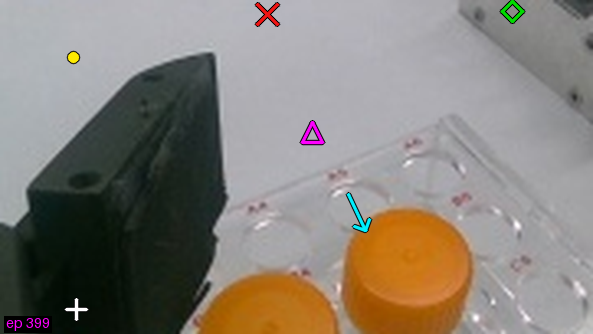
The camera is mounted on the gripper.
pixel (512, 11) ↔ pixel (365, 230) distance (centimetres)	24.4
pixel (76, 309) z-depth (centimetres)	7.6
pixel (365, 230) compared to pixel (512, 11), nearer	pixel (365, 230)
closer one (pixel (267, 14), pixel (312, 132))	pixel (312, 132)
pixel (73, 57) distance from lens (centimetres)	34.6
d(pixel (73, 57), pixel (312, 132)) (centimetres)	12.4
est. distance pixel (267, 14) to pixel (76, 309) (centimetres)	30.7
